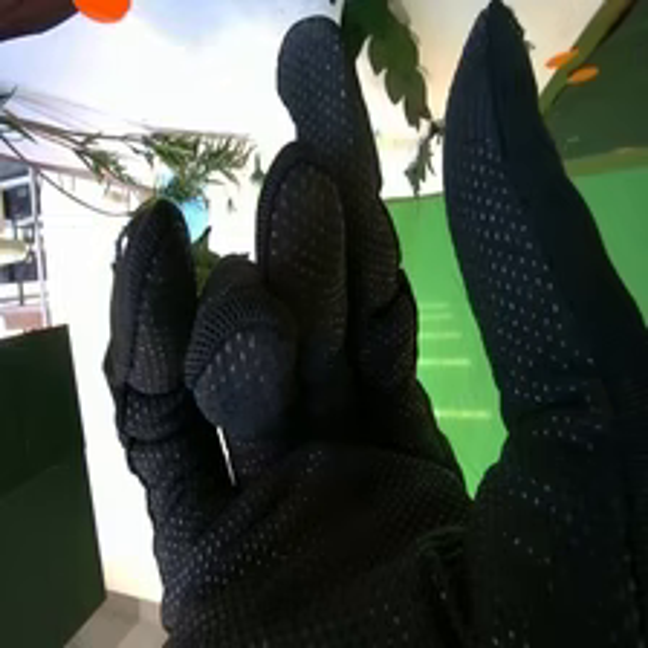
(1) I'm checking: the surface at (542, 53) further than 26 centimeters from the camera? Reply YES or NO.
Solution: NO
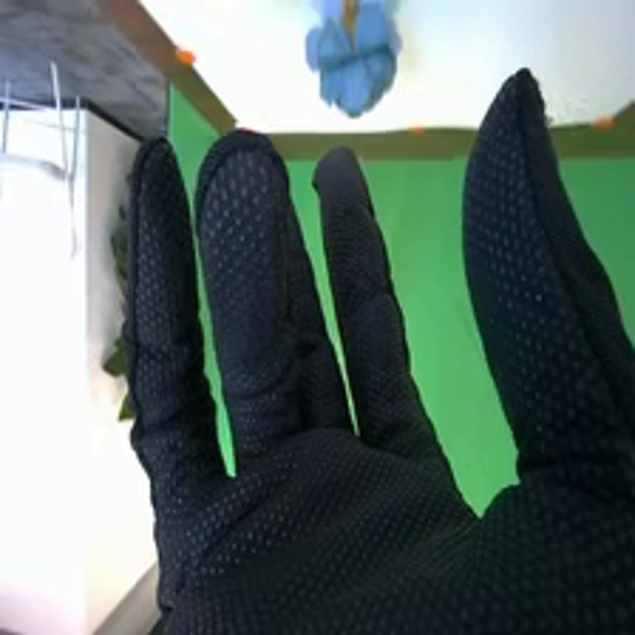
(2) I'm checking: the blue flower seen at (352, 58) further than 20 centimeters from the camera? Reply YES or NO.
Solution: NO
